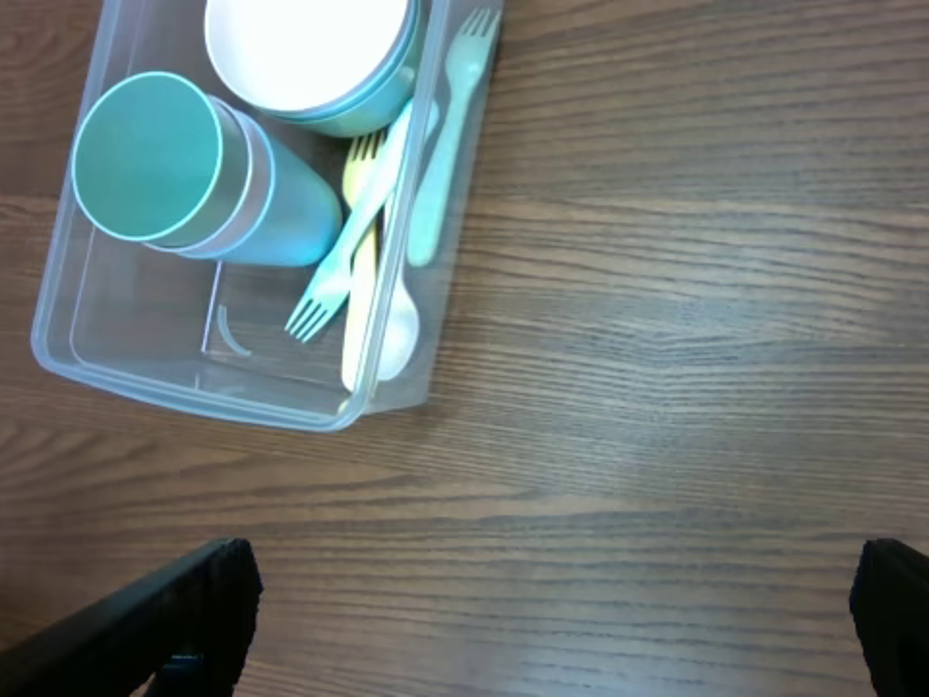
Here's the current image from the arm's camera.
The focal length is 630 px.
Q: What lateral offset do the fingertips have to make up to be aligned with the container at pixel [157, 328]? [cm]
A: Left 22.7 cm
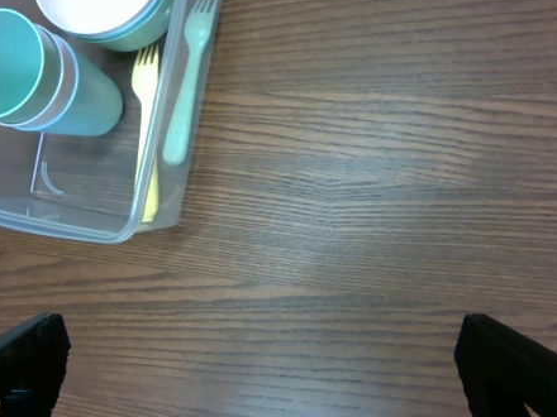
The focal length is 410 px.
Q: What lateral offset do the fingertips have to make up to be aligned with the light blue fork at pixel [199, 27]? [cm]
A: Left 4.5 cm
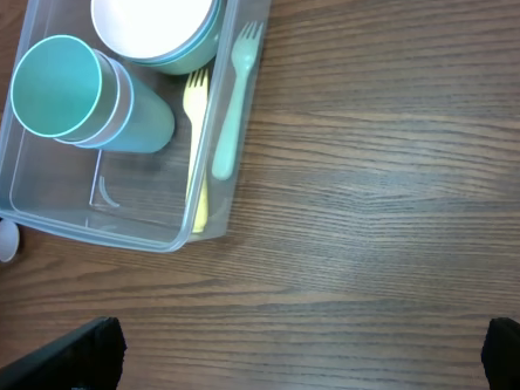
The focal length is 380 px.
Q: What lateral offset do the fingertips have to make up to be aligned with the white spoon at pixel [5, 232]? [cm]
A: Left 32.1 cm
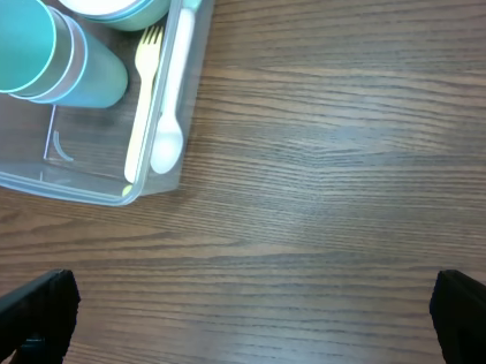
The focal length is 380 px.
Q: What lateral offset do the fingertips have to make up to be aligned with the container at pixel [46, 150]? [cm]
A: Left 21.8 cm
